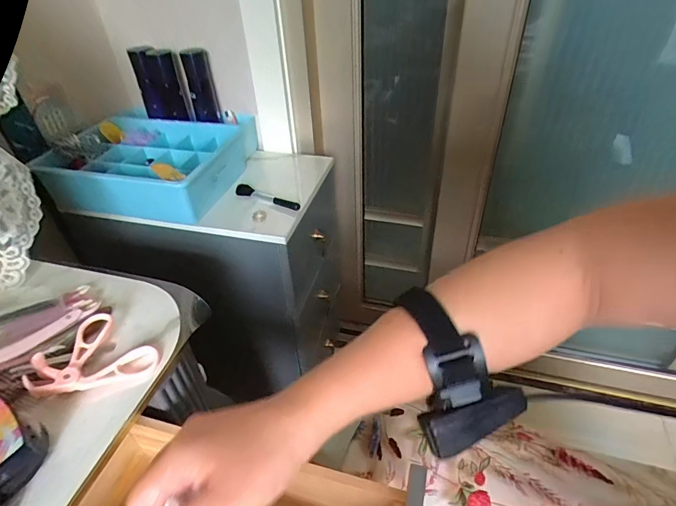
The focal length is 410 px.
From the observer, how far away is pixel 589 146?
118.8 cm

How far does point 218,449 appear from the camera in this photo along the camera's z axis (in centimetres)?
23.3

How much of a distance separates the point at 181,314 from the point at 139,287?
0.070 m

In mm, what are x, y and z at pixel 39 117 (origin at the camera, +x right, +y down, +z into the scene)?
(-492, -223, 673)

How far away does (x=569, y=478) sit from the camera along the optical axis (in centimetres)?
39.9

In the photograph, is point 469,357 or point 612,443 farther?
point 612,443

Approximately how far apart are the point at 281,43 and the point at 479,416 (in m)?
0.704

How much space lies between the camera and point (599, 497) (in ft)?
1.244

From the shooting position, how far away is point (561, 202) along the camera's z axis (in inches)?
55.84

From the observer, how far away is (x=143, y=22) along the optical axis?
0.785 meters

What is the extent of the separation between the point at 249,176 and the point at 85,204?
0.942 ft

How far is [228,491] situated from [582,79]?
1.017m

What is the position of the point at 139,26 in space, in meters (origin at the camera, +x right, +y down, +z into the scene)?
(-0.383, -0.439, 0.791)

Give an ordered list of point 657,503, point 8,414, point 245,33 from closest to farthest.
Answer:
1. point 8,414
2. point 657,503
3. point 245,33

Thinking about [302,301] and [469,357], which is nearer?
[469,357]

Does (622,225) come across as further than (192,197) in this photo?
No

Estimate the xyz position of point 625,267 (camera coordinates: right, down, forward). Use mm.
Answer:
(162, 8, 230)

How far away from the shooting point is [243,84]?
0.796m

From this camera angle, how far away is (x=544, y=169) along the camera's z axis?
4.024ft

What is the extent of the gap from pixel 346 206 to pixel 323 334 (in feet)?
1.341

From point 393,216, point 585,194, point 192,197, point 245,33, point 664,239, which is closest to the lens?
point 664,239

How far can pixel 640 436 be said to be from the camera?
3.419ft

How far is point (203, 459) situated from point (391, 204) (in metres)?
1.060
